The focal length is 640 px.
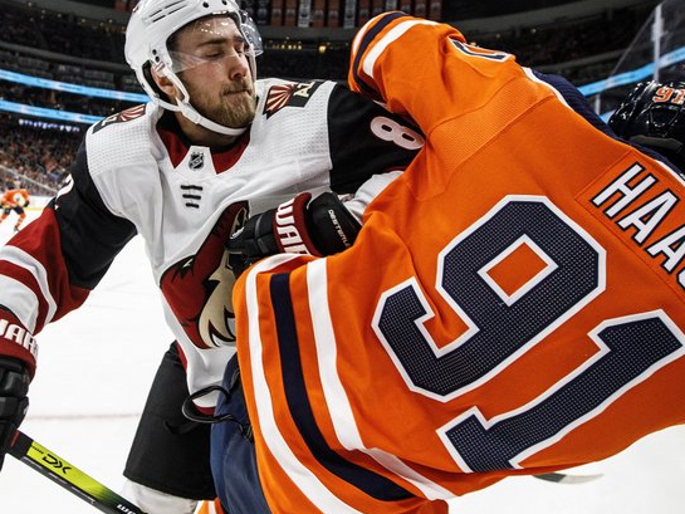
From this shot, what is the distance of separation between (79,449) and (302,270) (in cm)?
201

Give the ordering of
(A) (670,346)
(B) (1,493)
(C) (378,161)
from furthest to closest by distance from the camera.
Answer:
(B) (1,493), (C) (378,161), (A) (670,346)

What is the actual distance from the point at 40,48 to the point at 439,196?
29.1 metres

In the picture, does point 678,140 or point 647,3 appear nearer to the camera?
point 678,140

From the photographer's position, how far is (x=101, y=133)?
1280mm

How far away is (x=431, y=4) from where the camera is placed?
2375 centimetres

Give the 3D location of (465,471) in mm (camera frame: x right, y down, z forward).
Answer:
(136, 238, 696)

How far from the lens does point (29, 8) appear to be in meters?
25.7

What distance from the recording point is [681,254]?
0.58 meters

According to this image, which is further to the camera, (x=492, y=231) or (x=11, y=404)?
(x=11, y=404)

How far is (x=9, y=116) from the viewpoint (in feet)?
85.8

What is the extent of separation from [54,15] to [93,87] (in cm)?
307

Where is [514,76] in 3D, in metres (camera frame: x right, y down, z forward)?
(0.18, -0.19, 0.66)

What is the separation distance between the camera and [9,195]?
1070 centimetres

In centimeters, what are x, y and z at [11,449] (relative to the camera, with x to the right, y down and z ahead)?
(-62, 36, 126)

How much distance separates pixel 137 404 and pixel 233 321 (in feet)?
6.21

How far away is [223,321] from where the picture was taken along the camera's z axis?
1.21 metres

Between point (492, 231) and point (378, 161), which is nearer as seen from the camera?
point (492, 231)

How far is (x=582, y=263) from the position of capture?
0.59m

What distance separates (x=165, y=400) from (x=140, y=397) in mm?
1631

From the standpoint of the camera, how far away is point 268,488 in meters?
0.76

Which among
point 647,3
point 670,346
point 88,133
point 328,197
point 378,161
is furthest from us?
point 647,3

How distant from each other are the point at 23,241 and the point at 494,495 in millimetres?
1559
